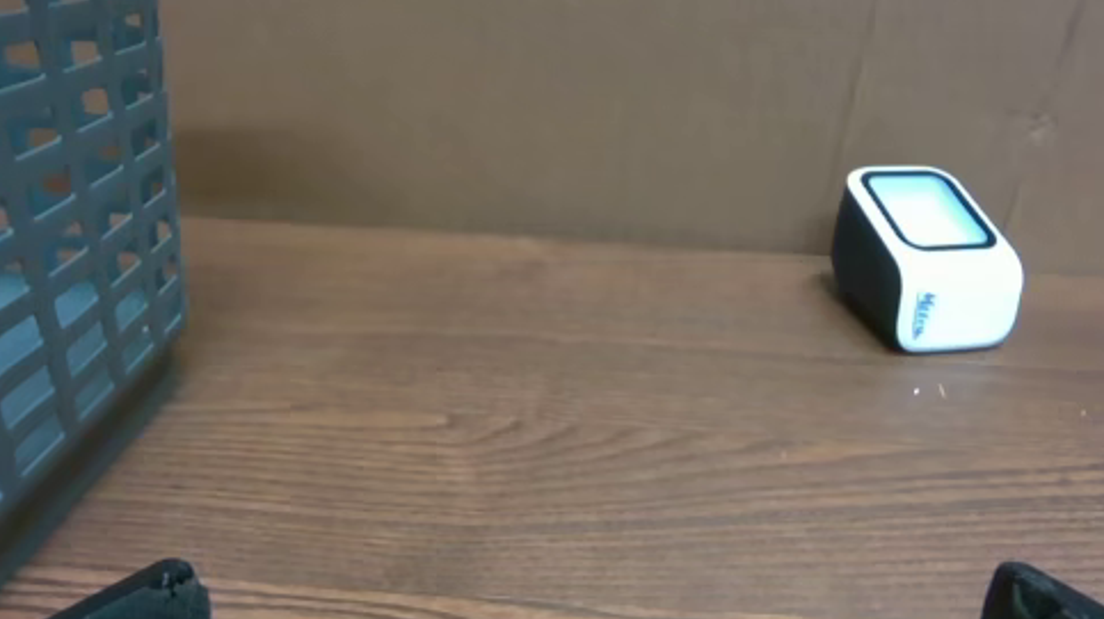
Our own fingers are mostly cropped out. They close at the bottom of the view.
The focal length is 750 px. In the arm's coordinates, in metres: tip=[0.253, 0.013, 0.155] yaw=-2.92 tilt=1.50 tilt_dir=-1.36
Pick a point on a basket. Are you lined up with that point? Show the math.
Basket: pixel (17, 256)
Going straight down, the gripper lands: below the picture
Offset right in the picture ≈ -0.197 m
Offset up in the picture ≈ 0.172 m
Picture right, in the arm's axes = (cos(yaw), sin(yaw)) = (cos(-2.92), sin(-2.92)) = (-0.976, -0.220)
Picture up, in the arm's axes = (-sin(yaw), cos(yaw)) = (0.220, -0.976)
Move = offset right * picture right + offset up * picture up = -0.197 * (-0.976, -0.220) + 0.172 * (0.220, -0.976) = (0.230, -0.125) m
New position = tip + move = (0.253, 0.013) + (0.230, -0.125) = (0.483, -0.112) m
Length of the move = sqrt(0.230^2 + (-0.125)^2) = 0.262 m
Lined up (within 0.02 m)? 0.262 >= 0.02, so no
